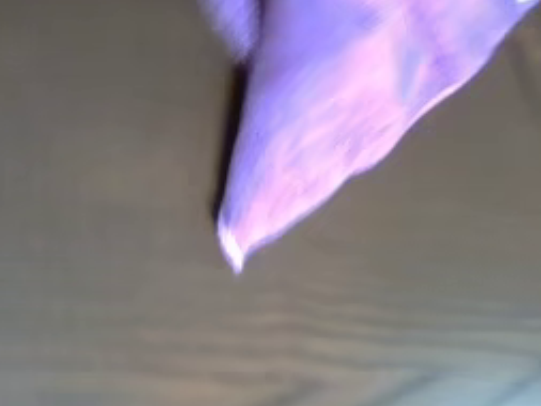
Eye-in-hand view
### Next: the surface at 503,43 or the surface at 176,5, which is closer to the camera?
The surface at 176,5.

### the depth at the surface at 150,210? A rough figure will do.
10 in.

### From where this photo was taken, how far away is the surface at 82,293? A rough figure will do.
10 in.

